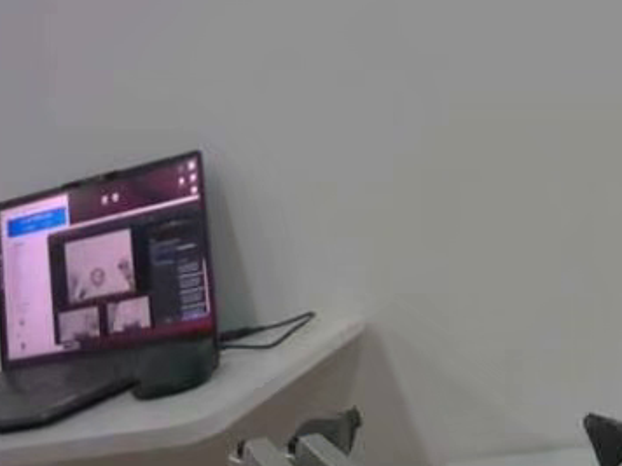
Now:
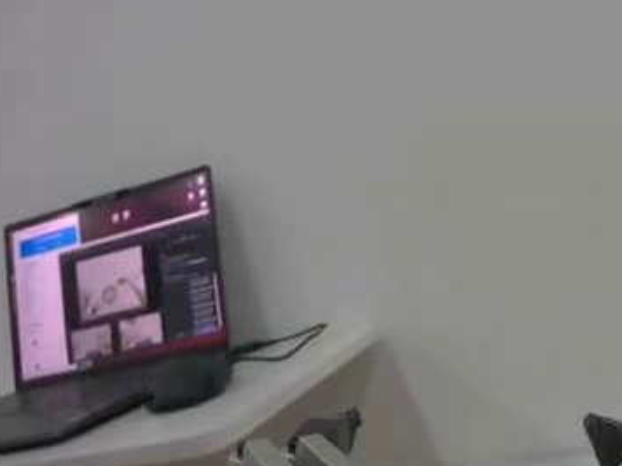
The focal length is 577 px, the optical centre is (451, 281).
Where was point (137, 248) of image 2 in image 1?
[126, 231]
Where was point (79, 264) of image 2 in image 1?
[67, 245]
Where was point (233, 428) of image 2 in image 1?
[220, 416]
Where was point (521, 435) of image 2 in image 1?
[504, 428]
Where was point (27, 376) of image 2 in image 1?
[13, 355]
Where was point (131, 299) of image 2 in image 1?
[120, 282]
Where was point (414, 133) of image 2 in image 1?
[408, 126]
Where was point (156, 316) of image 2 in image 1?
[144, 300]
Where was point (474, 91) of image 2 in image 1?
[469, 87]
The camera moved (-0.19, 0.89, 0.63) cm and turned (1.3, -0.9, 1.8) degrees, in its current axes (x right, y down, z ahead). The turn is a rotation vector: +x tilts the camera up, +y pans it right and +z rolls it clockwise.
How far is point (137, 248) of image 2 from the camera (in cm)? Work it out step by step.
In image 1: (126, 231)
Lens distortion: small
Without the rotation = (126, 231) rotated by (-1.3, 0.9, -1.8) degrees = (137, 255)
Shift in y = 255 - 248 = 7 px, too small to triangulate
Depth: about 77.3 cm
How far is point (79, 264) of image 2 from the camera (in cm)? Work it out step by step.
In image 1: (67, 245)
Lens distortion: small
Without the rotation = (67, 245) rotated by (-1.3, 0.9, -1.8) degrees = (80, 270)
Shift in y = 270 - 264 = 6 px, too small to triangulate
Depth: about 79.8 cm
